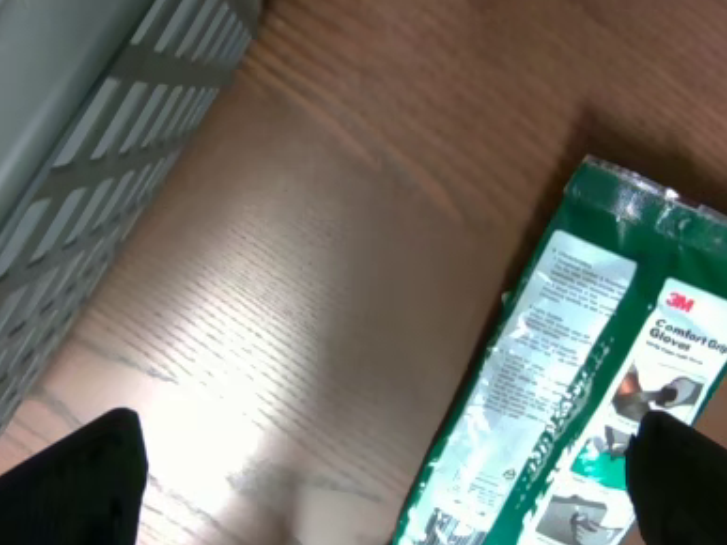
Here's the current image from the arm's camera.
Q: How far left/right must the TCP travel to sit in line with the green package in centimeters?
A: Right 15.3 cm
Q: What's the remaining forward stroke to the green package in centimeters?
A: 22.4 cm
